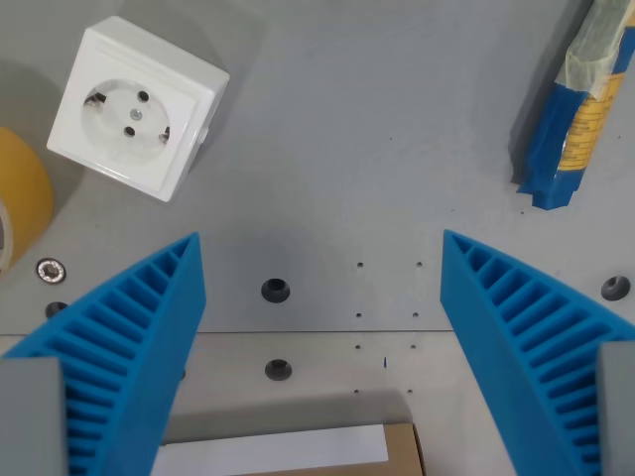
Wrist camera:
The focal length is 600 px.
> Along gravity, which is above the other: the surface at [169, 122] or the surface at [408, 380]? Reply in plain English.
It's the surface at [169, 122].
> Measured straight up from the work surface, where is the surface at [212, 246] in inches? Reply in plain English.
It's 0.0 in up.
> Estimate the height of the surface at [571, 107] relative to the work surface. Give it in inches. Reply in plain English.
Its height is 1.3 in.
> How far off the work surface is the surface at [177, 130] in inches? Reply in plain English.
It's 2.0 in up.
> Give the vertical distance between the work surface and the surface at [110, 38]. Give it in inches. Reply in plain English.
Its height is 1.6 in.
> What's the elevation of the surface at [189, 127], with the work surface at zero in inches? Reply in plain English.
It's 1.9 in up.
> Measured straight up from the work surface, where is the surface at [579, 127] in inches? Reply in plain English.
It's 1.4 in up.
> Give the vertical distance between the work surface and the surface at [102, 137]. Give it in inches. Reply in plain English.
Its height is 1.6 in.
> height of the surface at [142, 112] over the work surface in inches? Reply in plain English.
Its height is 1.3 in.
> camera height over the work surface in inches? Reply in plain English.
The camera is at 12.8 in.
